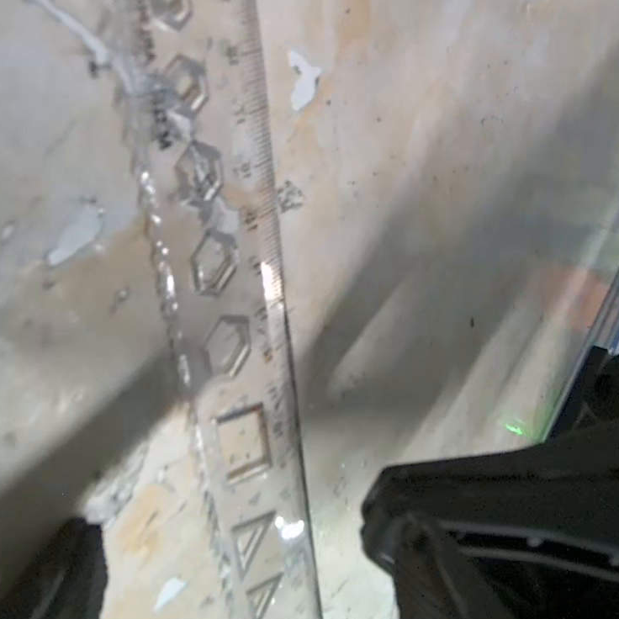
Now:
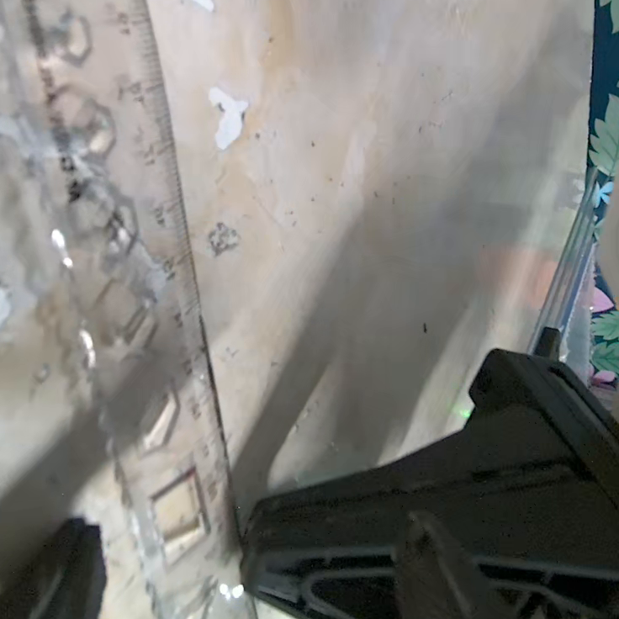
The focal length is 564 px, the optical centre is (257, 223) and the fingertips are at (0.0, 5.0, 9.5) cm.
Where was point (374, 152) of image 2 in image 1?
[436, 137]
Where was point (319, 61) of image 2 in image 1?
[390, 39]
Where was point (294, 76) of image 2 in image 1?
[366, 49]
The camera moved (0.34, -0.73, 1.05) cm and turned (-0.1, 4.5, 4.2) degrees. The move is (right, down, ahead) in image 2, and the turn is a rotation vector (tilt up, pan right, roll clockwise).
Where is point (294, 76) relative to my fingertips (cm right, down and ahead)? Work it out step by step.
Match in image 1: (366, 49)
Lens distortion: small, but non-square pixels can throw off triangulation
Estimated depth ≈ 12.4 cm
Right of the camera ≈ 0.8 cm
Down from the camera ≈ -3.0 cm
From the fingertips = (right, down, depth) − fingertips = (0.8, -3.0, 12.4) − (0.0, 5.0, 9.5) = (0.8, -8.0, 2.9) cm
Would the fingertips close on that exact spot? no
